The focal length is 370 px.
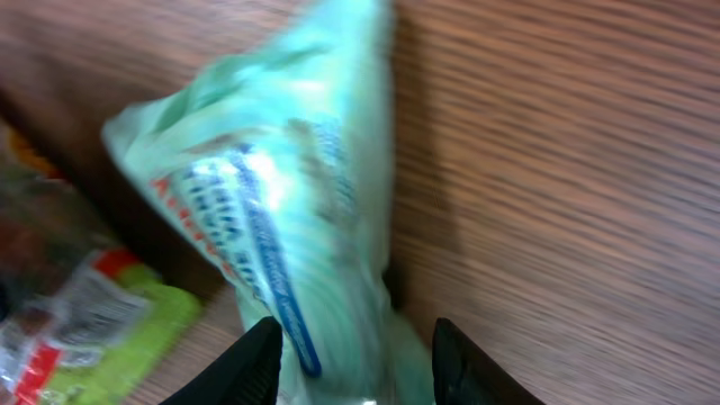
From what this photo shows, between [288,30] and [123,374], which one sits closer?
[288,30]

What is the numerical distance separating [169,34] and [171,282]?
0.09 m

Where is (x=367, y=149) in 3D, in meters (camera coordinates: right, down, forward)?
(0.003, -0.013, 0.091)

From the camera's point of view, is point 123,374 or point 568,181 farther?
point 123,374

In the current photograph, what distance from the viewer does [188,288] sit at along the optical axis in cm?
13.2

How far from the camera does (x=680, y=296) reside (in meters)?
0.09

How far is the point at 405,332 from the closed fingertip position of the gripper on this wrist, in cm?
2.5

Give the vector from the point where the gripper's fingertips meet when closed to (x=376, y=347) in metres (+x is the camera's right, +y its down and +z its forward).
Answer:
(0.006, 0.005, 0.004)

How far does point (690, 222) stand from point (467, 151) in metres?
0.06

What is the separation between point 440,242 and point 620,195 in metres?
0.05

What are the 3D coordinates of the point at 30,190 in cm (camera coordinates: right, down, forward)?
(-9.8, -0.3, 10.9)

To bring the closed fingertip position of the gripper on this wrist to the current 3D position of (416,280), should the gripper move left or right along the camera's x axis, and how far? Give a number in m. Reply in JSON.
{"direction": "right", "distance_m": 0.018}

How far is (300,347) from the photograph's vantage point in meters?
0.10

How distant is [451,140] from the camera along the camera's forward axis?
0.10 m

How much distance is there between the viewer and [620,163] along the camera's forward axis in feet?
0.29

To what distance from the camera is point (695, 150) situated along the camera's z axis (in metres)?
0.08

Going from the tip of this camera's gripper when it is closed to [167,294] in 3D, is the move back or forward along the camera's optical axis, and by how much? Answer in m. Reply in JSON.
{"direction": "forward", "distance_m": 0.019}

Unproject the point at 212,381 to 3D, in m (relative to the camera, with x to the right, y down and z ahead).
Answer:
(-0.024, 0.030, 0.061)

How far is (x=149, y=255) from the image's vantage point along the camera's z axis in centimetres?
13.2

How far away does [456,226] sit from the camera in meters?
0.10

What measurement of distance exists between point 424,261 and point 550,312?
38 millimetres

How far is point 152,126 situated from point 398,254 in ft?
0.25

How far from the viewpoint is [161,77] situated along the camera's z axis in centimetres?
10.9

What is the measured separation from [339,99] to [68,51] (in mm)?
94
